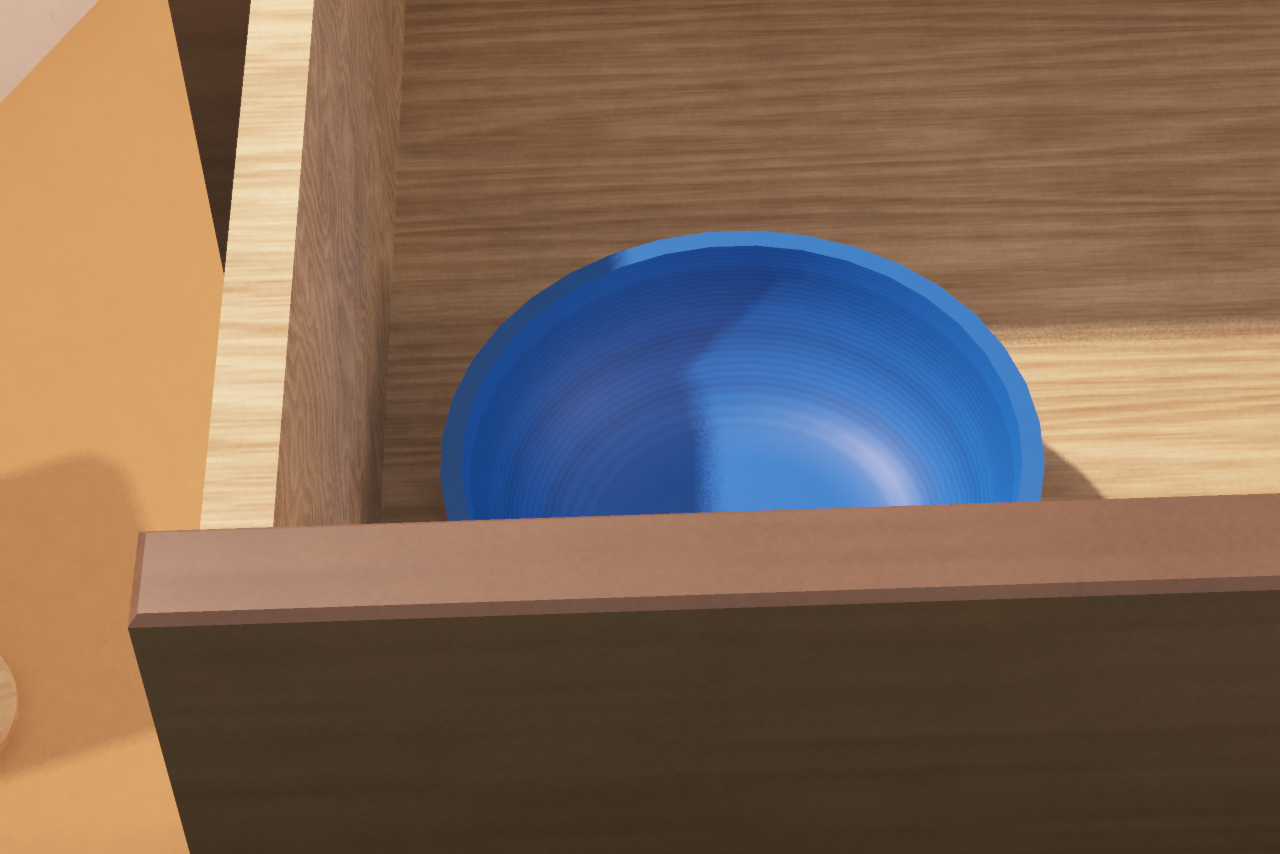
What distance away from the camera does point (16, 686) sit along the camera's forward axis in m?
1.094

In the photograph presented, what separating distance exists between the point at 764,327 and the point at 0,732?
0.679m

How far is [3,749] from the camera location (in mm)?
1077

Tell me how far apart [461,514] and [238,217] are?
0.069m

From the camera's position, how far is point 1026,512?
0.304 meters

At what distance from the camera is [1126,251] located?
1.568ft

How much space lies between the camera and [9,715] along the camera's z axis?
3.544 feet

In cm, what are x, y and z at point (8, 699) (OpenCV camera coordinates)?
(-22.4, 9.7, 108.4)

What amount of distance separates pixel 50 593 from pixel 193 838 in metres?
0.812

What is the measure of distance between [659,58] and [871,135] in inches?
1.55

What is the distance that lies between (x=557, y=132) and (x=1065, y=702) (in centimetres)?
21.0

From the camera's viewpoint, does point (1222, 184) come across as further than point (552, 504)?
Yes

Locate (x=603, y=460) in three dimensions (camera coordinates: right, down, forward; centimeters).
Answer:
(-0.5, 0.5, 44.7)

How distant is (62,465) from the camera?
116.2 centimetres

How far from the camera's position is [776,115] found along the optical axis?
500 millimetres

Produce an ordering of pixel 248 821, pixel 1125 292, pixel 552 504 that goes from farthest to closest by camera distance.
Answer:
pixel 1125 292, pixel 552 504, pixel 248 821

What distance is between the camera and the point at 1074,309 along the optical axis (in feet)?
1.544

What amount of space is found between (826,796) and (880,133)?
0.193 m

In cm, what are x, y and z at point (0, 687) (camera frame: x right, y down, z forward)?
(-22.7, 9.3, 108.7)

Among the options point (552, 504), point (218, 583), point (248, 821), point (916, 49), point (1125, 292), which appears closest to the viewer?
point (218, 583)

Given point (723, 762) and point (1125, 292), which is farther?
point (1125, 292)

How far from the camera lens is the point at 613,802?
1.068 feet

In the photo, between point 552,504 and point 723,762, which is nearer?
point 723,762
